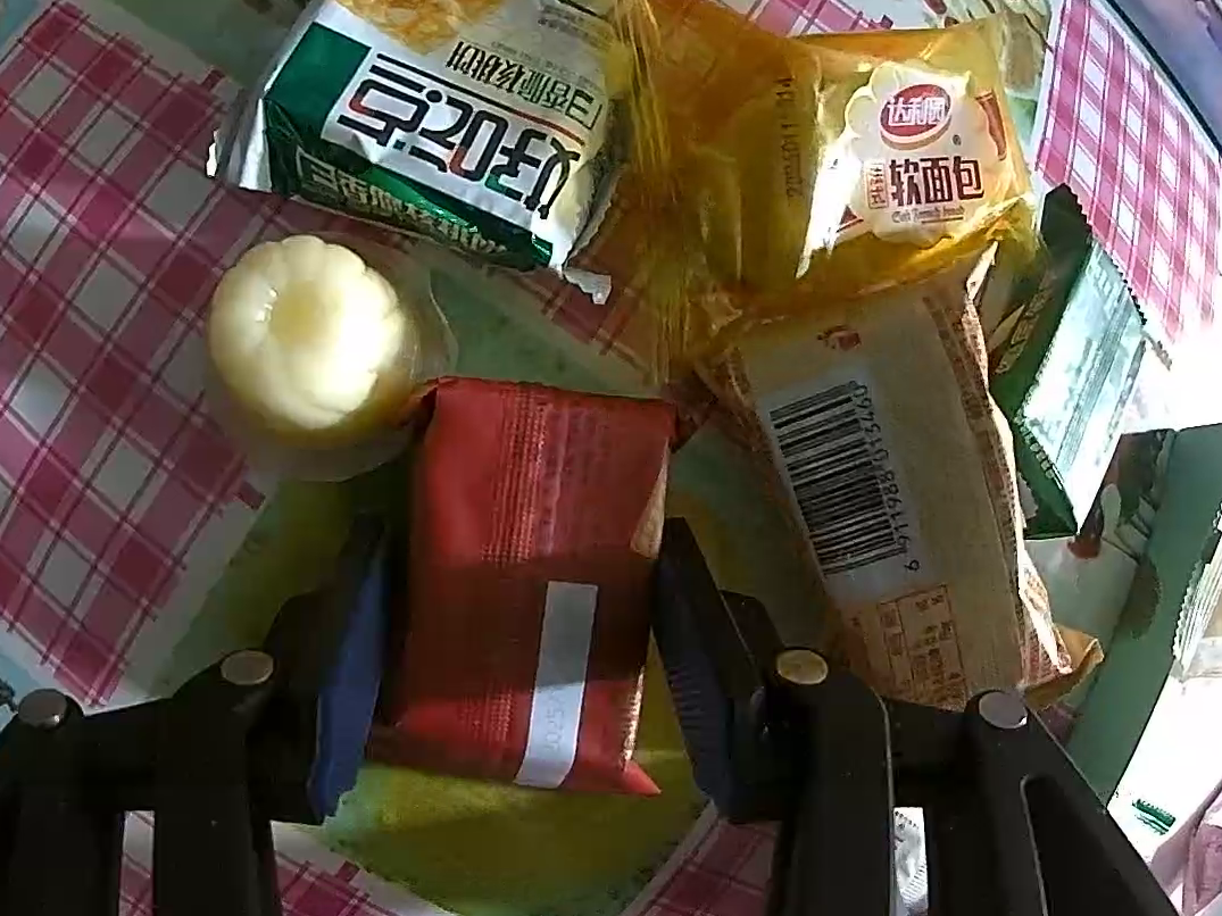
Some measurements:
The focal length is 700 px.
Q: Compared with the red snack packet at 533,488, is the yellow bread packet at 812,174 further right or left in the photo?
A: right
Q: In terms of the image's left and right, which way does the red snack packet at 533,488 go to reach the beige barcode packet at 888,441?
A: right
Q: Is the measured width of the red snack packet at 533,488 above 1.7 cm?
A: yes
Q: In the image, should the yellow bread packet at 812,174 move up or down to reach the red snack packet at 533,488?
A: down
